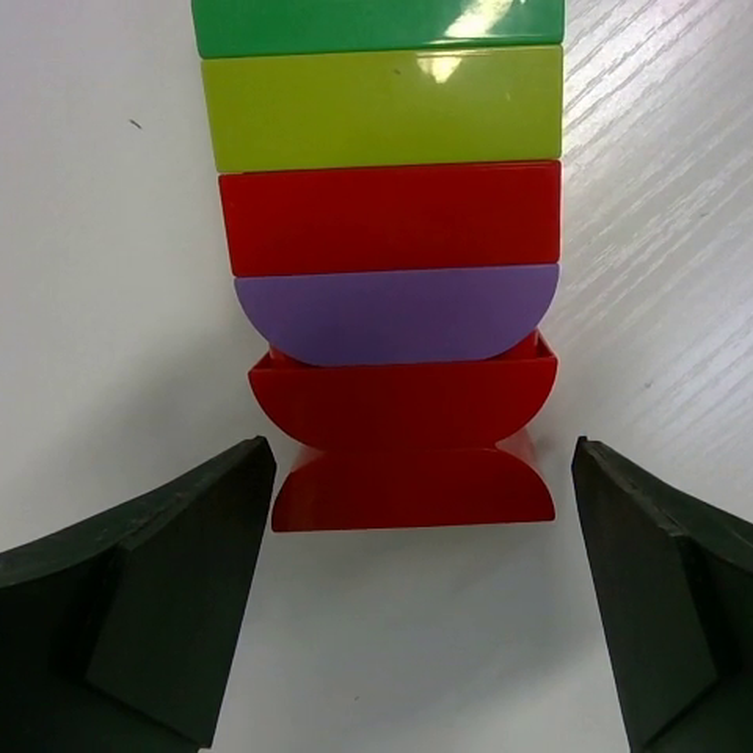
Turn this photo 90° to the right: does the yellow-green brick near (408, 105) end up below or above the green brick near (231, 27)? below
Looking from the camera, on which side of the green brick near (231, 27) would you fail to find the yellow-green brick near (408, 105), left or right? left
